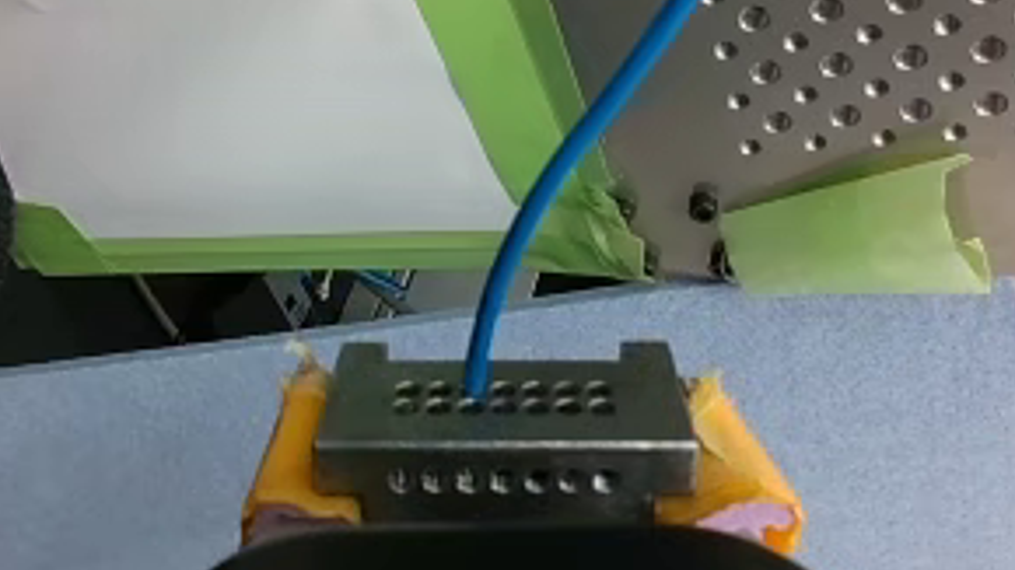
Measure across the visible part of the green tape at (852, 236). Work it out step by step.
Real size ~ 7.4 cm
Edges: (736, 270), (948, 227)
Apparent size = sqrt((948 - 736)**2 + (270 - 227)**2) = 216 px
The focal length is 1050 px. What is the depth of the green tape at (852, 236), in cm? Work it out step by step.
Depth = focal length * real size / apparent size = 1050 * 7.4 / 216 = 36.0 cm
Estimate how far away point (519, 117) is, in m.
0.361
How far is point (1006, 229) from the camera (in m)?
0.339
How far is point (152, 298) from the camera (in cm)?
87.3
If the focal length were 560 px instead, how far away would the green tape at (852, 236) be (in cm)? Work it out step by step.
Depth = focal length * real size / apparent size = 560 * 7.4 / 216 = 19.2 cm
